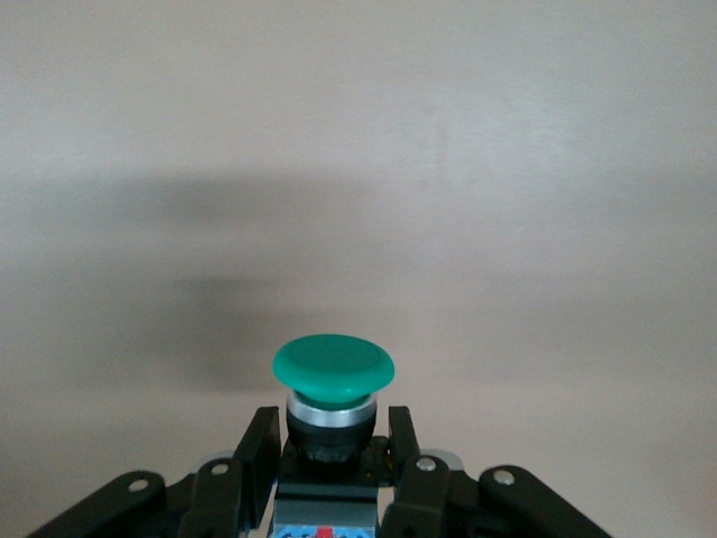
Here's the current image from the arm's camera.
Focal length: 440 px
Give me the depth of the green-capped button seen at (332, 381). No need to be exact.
125 mm
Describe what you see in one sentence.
My black gripper fingers are holding a push button with a green mushroom-shaped cap and a silver collar, in front of a plain greyish, slightly shiny surface.
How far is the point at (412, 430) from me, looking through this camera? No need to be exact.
137 mm
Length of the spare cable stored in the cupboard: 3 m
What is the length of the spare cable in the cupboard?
The spare cable in the cupboard is 3 m long.
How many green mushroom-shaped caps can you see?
Just one.
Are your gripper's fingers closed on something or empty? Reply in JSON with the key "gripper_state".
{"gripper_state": "closed on something"}
